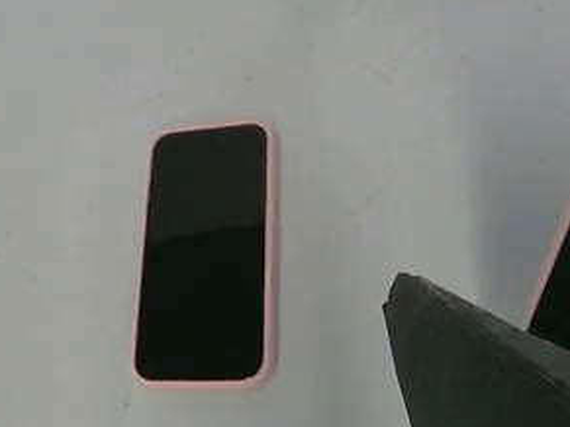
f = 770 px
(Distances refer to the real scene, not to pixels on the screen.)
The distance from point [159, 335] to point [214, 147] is 111mm.
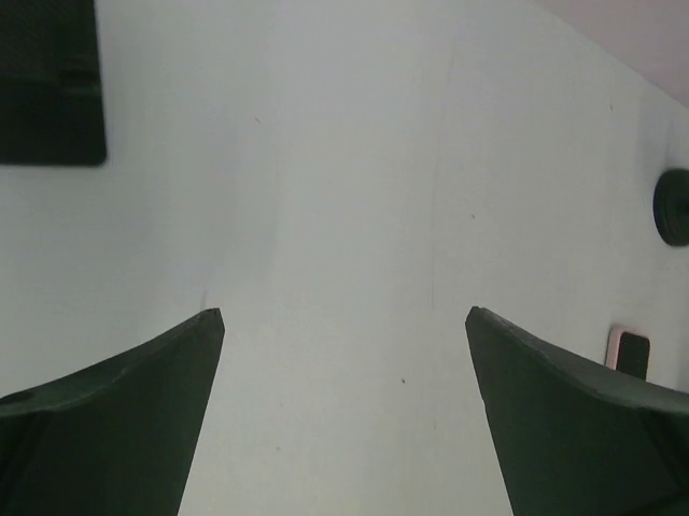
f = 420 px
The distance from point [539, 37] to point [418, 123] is 212mm.
